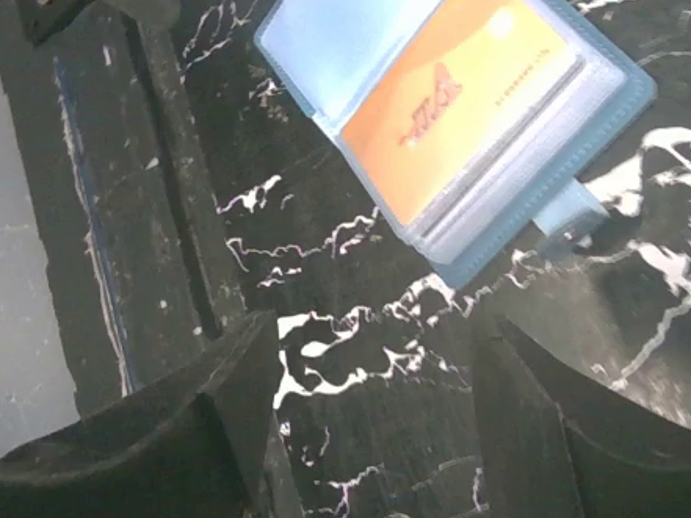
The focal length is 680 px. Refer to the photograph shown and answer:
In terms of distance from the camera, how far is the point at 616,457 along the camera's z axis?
0.225ft

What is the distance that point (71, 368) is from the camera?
424mm

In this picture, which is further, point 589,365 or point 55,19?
point 55,19

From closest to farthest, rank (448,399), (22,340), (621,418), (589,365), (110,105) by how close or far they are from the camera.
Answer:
(621,418), (589,365), (448,399), (110,105), (22,340)

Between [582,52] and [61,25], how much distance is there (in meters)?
0.34

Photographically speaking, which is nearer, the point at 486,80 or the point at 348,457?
the point at 486,80

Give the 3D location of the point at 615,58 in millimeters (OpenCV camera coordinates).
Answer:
(90, -67, 220)

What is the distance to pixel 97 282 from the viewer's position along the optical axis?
0.40 m

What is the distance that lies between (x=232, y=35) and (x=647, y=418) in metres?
0.30

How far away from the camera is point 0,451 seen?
47.9 cm

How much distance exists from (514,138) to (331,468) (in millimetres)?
169

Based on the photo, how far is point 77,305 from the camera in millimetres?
417

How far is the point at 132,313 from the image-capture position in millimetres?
390

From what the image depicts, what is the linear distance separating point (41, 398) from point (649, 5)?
41.0cm

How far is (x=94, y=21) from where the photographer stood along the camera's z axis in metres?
0.41

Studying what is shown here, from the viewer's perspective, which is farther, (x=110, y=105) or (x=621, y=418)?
(x=110, y=105)

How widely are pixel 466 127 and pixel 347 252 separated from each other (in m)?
0.09

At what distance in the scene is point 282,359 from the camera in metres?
0.32

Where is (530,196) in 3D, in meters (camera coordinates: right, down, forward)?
(0.066, -0.022, 0.238)

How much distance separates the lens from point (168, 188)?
37.0 cm

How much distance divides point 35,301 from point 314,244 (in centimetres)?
23.3

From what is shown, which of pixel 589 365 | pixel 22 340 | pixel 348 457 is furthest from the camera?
pixel 22 340

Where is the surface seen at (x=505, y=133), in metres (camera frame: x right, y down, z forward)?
(0.055, -0.043, 0.227)
